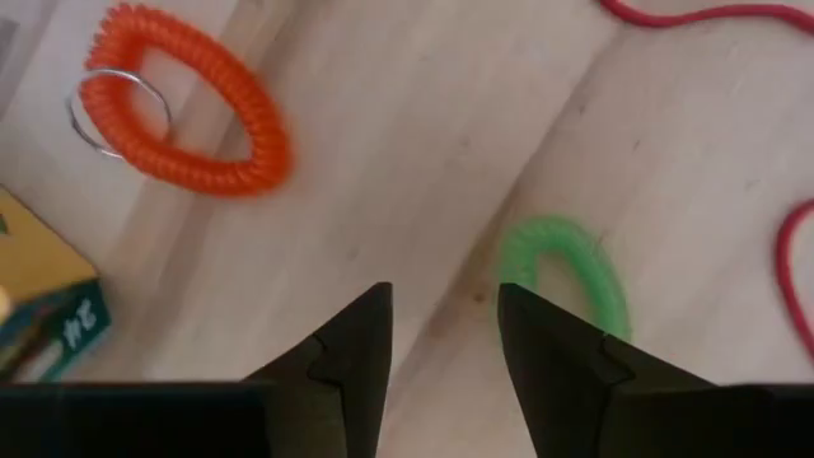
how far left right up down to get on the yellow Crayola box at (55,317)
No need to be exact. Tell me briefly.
About 11 cm left and 1 cm down.
